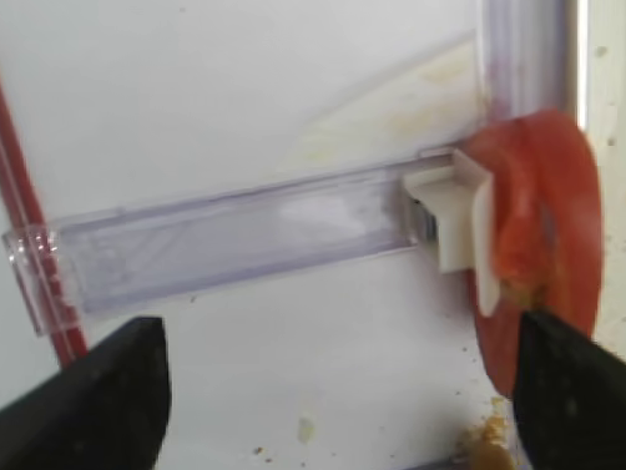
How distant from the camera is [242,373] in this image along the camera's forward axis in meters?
0.242

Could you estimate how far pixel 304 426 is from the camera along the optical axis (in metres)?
0.253

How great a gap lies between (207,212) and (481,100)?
0.104 metres

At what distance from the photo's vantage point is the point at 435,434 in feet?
0.855

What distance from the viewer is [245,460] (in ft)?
0.842

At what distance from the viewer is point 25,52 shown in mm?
193

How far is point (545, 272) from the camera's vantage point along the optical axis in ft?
0.566

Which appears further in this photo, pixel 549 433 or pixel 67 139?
pixel 67 139

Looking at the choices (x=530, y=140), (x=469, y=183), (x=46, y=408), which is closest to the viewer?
(x=46, y=408)

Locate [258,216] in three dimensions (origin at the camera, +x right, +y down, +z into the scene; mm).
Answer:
(-19, -7, 219)

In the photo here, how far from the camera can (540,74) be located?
20.7cm

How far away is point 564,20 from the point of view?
7.92 inches

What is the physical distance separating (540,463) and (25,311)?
0.604ft

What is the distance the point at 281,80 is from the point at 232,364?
0.110 meters

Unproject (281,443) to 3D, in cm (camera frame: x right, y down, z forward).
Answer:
(-1.3, 8.5, 25.5)

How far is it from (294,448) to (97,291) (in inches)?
4.04

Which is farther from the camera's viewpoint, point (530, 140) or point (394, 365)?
point (394, 365)

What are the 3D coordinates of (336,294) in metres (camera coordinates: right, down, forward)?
(0.009, 0.023, 0.233)

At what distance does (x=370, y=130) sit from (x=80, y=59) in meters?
0.096

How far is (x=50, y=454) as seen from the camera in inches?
3.04

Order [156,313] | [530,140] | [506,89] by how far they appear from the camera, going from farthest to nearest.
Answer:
[156,313]
[506,89]
[530,140]

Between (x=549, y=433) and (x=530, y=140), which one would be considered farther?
(x=530, y=140)

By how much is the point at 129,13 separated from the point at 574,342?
0.161 meters
